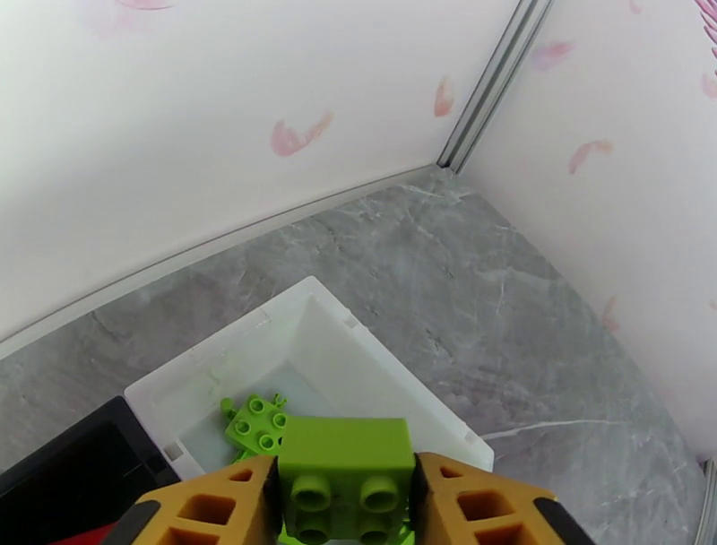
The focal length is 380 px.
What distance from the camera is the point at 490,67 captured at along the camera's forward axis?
1.385ft

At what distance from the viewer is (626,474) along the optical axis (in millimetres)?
273

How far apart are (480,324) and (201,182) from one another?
10.87 inches

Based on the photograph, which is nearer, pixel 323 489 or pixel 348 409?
pixel 323 489

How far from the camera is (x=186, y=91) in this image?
0.200 metres

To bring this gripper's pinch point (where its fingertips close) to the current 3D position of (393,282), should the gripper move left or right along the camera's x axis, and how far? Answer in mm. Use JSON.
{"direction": "right", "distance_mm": 39}

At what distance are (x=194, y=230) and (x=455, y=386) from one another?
0.254 metres

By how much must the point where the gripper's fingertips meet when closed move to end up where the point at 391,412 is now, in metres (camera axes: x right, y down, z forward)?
(0.022, 0.022, 0.107)

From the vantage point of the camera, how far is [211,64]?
0.647 feet

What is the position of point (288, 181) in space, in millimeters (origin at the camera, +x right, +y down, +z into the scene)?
(-56, -98, 344)

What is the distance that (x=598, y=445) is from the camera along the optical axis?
0.947 feet

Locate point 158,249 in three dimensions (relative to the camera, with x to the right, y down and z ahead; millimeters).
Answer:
(-156, -29, 280)

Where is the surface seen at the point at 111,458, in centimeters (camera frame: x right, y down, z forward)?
(-10.8, 8.0, 13.1)

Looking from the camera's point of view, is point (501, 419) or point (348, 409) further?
point (501, 419)

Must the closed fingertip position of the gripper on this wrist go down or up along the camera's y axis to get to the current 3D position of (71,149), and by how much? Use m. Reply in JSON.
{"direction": "up", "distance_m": 0.129}

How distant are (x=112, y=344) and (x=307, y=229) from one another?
0.661ft

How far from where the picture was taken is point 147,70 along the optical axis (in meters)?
0.168

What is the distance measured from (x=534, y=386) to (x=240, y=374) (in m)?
0.266

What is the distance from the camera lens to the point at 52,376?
7.37 inches

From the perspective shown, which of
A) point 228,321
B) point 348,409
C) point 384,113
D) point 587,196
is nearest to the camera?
point 348,409

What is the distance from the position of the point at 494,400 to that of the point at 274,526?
0.259m

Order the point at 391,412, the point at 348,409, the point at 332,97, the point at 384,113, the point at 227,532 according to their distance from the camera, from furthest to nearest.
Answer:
the point at 384,113 → the point at 332,97 → the point at 348,409 → the point at 391,412 → the point at 227,532

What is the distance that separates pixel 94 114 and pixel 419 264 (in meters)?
0.307

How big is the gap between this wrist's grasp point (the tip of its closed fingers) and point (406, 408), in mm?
101

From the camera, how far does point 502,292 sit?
377 mm

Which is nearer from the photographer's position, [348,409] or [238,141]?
[348,409]

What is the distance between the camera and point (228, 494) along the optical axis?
6.7cm
